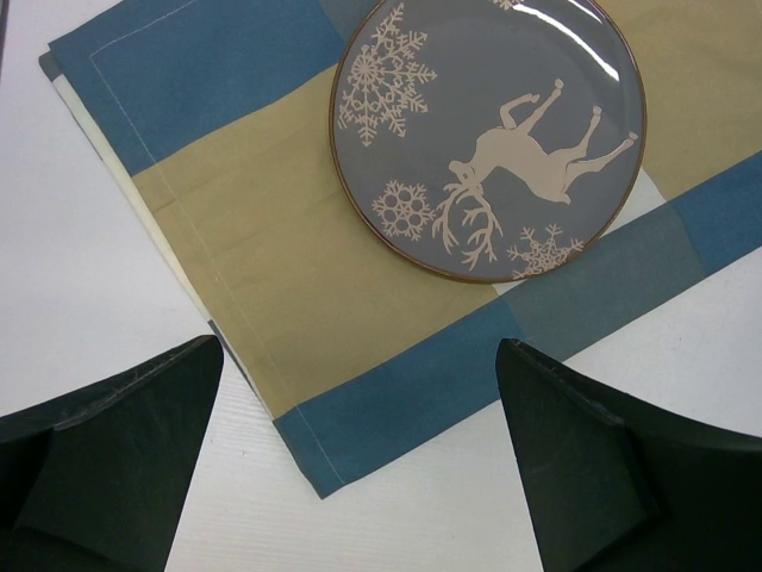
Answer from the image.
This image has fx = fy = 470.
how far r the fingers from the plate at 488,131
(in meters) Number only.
0.231
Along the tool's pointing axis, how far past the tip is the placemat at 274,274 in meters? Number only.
0.132
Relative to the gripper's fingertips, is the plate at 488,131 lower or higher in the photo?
higher
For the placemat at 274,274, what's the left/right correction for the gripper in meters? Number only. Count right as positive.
-0.065
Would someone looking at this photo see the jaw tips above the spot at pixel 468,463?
yes
